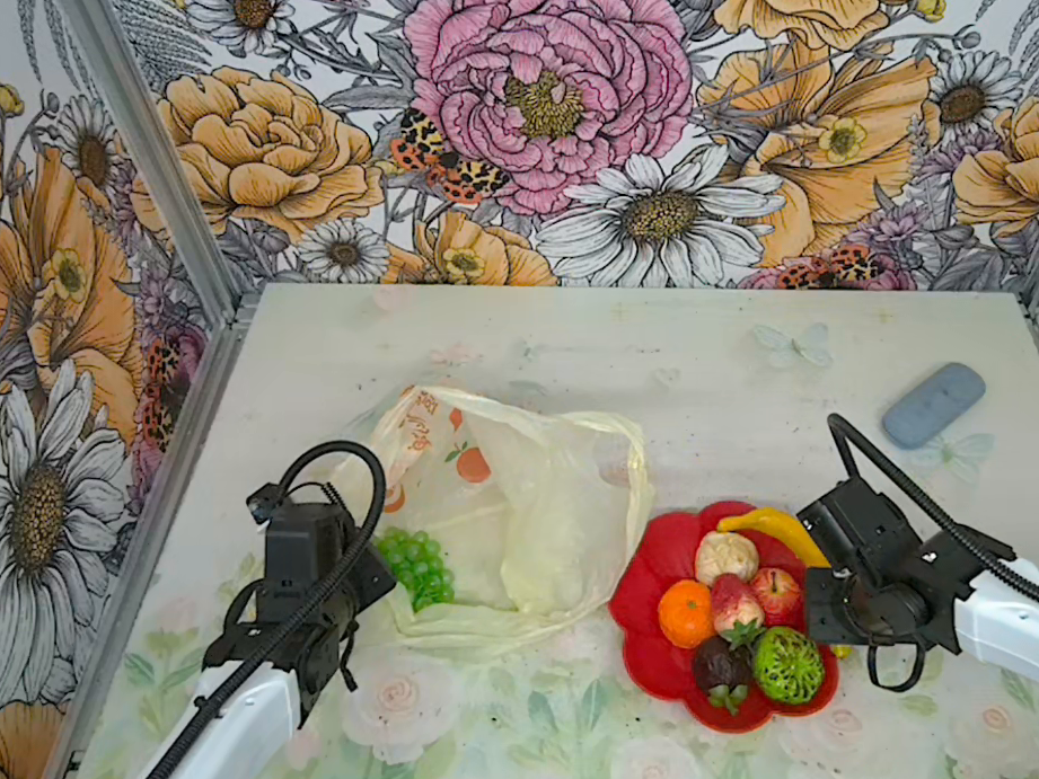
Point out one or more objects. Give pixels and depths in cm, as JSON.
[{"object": "grey-blue oval case", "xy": [939, 400], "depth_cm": 108.8}]
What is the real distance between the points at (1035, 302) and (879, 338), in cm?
27.0
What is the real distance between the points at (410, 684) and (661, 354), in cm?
54.0
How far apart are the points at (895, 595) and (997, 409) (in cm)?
59.9
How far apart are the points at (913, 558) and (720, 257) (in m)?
0.687
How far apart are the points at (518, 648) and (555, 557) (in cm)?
10.0
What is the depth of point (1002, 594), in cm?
56.7
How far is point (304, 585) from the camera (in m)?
0.672
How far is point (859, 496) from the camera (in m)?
0.683
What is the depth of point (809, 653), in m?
0.824
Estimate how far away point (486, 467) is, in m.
0.923
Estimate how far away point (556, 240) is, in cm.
120.0
